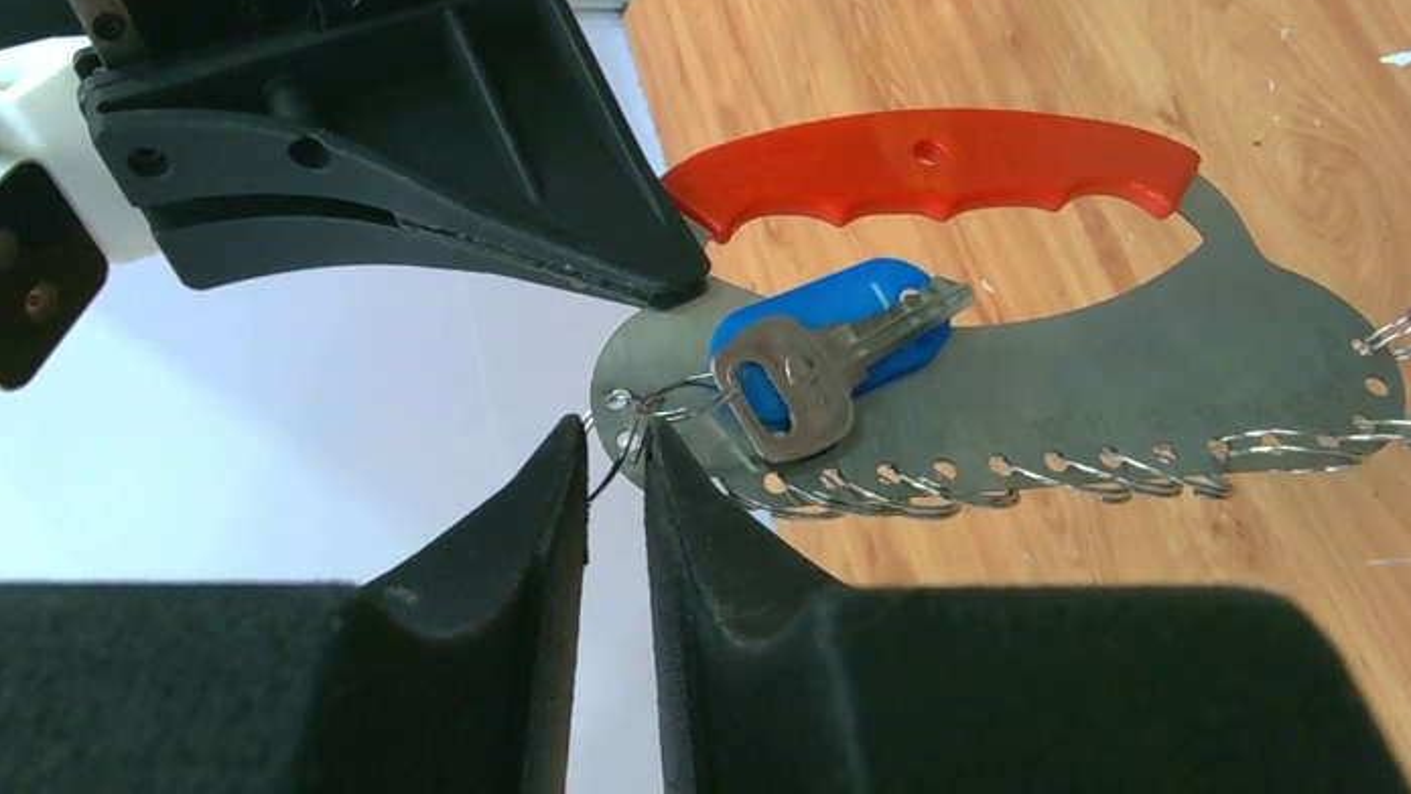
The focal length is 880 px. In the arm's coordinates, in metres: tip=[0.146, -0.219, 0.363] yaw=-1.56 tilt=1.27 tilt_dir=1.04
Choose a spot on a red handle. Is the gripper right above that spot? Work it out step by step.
Red handle: pixel (900, 163)
Spot straight below the gripper: (714, 409)
Gap right in the image: about -0.023 m (measured parallel to the ground, though from here the point appears right of the landing spot)
Gap up in the image: about 0.037 m
Image right, in the arm's axes = (cos(yaw), sin(yaw)) = (cos(-1.56), sin(-1.56)) = (0.011, -1.000)
Image up, in the arm's axes = (-sin(yaw), cos(yaw)) = (1.000, 0.011)
Move = gap right * image right + gap up * image up = -0.023 * (0.011, -1.000) + 0.037 * (1.000, 0.011) = (0.037, 0.023) m
New position = tip + move = (0.146, -0.219) + (0.037, 0.023) = (0.183, -0.196) m
Length of the move = sqrt(0.037^2 + 0.023^2) = 0.044 m
Lined up (within 0.02 m)? 0.044 >= 0.02, so no
